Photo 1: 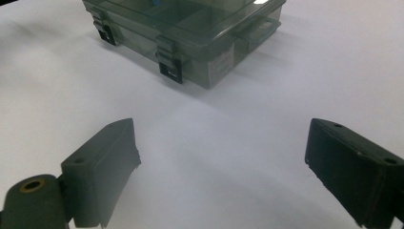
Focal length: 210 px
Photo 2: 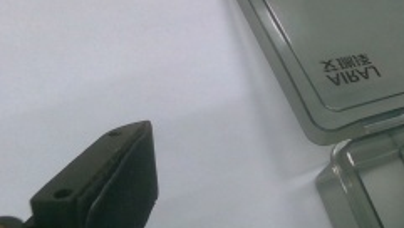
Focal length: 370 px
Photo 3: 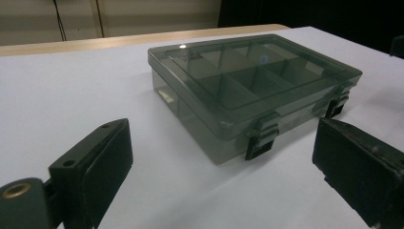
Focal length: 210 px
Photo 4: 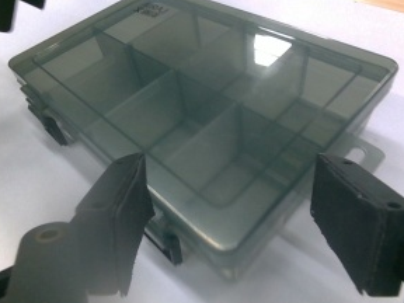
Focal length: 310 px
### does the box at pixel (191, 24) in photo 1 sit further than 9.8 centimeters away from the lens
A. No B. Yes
B. Yes

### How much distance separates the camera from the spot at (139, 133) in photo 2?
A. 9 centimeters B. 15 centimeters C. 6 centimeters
A. 9 centimeters

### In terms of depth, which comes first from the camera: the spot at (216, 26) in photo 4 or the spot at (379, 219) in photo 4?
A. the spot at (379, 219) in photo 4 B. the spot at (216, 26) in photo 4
A. the spot at (379, 219) in photo 4

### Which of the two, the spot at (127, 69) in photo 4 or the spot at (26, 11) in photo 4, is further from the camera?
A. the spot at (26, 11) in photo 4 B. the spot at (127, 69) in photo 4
A. the spot at (26, 11) in photo 4

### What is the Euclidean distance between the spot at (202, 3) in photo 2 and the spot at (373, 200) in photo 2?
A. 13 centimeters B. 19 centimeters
A. 13 centimeters

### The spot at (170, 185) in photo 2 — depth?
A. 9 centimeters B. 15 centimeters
B. 15 centimeters

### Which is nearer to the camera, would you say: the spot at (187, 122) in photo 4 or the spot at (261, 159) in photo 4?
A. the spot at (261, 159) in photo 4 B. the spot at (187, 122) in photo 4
A. the spot at (261, 159) in photo 4

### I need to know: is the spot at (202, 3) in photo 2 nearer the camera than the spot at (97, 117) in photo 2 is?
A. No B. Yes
A. No

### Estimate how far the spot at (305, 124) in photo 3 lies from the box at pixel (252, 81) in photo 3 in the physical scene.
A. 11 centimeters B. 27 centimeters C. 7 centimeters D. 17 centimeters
C. 7 centimeters

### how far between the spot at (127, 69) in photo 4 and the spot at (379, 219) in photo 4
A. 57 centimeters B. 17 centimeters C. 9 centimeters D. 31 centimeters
B. 17 centimeters

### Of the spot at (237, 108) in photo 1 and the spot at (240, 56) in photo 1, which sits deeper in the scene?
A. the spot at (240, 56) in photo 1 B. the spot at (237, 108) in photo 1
A. the spot at (240, 56) in photo 1

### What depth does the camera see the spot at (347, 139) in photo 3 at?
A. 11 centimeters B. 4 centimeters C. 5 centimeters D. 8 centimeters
D. 8 centimeters

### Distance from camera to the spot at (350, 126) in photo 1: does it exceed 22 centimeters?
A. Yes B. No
B. No

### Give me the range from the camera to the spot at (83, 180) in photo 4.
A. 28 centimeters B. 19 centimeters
B. 19 centimeters

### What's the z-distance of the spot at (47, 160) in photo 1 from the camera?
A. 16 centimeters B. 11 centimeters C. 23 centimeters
A. 16 centimeters

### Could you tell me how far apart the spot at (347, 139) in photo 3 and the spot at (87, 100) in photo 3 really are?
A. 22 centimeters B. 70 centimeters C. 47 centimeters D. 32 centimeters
A. 22 centimeters

